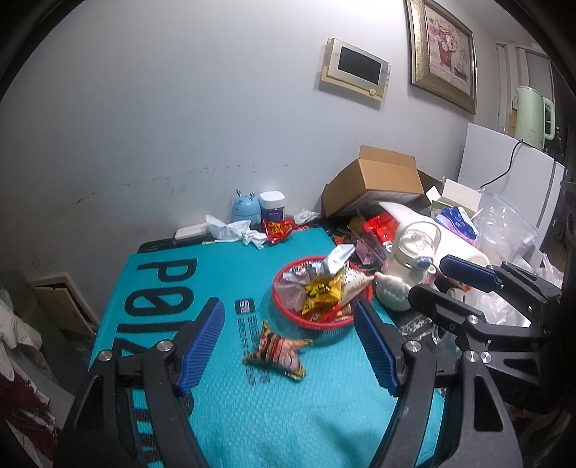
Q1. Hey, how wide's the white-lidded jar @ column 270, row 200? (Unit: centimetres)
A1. 6.8 cm wide.

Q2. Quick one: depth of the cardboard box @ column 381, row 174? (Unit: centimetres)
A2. 51.4 cm.

